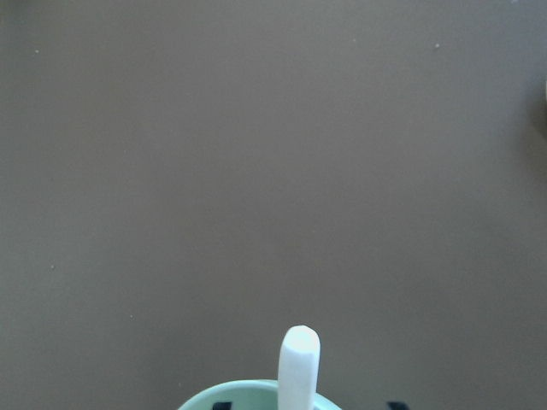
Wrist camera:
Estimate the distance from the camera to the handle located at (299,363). About 16.7 cm.
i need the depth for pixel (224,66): About 29.6 cm.
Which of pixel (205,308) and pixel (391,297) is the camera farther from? Pixel (205,308).
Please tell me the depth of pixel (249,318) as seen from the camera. About 25.5 cm.
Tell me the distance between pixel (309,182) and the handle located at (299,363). About 12.0 cm.
